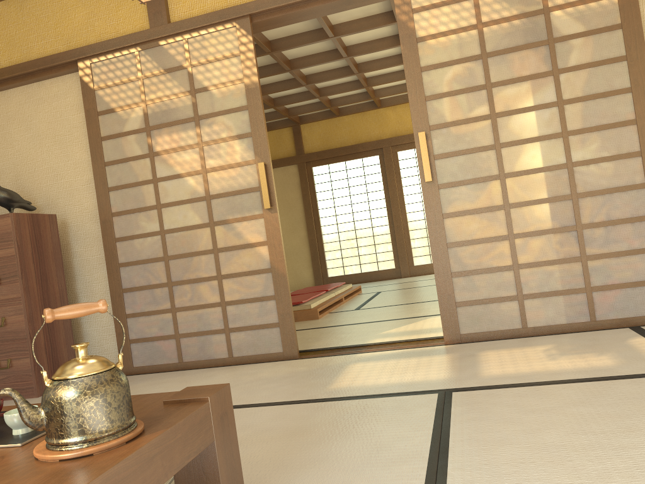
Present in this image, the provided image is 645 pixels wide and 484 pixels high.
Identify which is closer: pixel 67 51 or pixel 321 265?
pixel 67 51

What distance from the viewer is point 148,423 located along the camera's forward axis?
1.27 metres

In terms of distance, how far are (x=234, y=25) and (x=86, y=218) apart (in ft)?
5.77

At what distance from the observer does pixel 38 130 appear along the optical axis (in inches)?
165

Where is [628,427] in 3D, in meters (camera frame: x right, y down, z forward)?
(0.94, 0.57, 1.71)

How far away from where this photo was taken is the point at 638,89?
3104mm

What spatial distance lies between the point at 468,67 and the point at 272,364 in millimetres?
2179

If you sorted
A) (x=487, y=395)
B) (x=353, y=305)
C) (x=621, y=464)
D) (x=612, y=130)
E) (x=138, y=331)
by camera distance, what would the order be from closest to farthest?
(x=621, y=464)
(x=487, y=395)
(x=612, y=130)
(x=138, y=331)
(x=353, y=305)

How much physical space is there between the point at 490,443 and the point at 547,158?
2018 millimetres

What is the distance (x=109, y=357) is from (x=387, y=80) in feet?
18.4

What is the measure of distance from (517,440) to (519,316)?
1664 mm

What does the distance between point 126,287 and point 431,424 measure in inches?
104

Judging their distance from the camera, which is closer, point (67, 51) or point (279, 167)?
point (67, 51)

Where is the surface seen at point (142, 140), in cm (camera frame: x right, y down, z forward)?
(-125, -71, 388)

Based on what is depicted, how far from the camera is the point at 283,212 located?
32.6 ft

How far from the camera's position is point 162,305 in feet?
12.7

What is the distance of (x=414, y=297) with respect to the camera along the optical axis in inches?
242

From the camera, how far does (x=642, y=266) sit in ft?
10.3

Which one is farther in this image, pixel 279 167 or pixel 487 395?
pixel 279 167

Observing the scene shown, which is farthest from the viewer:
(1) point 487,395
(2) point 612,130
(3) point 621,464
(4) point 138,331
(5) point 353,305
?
(5) point 353,305

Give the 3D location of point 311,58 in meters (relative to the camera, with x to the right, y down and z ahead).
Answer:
(-0.13, -2.22, 6.78)

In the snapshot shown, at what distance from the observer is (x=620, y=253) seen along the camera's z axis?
3150 millimetres

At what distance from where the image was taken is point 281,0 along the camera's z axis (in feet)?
11.9
